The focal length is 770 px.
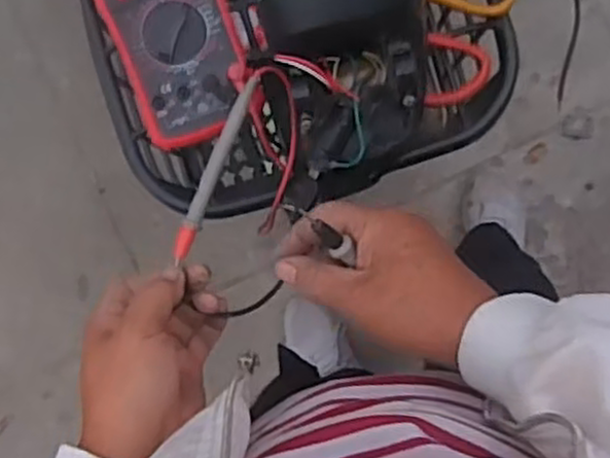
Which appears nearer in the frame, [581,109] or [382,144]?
[382,144]

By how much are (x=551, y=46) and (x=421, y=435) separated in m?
1.14

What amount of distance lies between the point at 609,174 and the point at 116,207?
851 millimetres

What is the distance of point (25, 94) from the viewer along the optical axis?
138.0 centimetres

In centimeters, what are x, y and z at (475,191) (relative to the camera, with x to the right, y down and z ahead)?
(27.2, -6.1, 126.8)

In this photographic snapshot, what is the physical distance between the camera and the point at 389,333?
400 millimetres

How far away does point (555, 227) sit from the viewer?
1.32m

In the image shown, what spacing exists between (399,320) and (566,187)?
39.93 inches

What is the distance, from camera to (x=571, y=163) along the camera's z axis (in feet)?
4.33

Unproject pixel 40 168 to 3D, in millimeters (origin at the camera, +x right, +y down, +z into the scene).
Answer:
(-486, -111, 1375)

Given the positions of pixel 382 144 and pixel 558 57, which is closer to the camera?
pixel 382 144

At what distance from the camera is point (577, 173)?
1326mm

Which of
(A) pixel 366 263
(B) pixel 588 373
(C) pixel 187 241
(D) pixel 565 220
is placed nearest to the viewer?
(B) pixel 588 373

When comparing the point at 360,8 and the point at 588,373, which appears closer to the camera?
the point at 588,373

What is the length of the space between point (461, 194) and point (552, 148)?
17.6 centimetres

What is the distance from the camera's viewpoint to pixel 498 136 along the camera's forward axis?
1.25m

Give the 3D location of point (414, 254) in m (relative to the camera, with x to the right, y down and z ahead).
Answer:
(0.056, 0.013, 0.407)

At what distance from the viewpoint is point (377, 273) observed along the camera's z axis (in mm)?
412

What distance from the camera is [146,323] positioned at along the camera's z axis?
1.406 feet

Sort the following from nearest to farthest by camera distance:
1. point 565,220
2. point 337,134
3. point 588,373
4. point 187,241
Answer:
point 588,373 < point 187,241 < point 337,134 < point 565,220

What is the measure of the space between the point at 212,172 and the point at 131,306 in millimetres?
100

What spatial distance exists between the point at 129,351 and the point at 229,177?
15.29 inches

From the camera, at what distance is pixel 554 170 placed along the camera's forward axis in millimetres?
1325
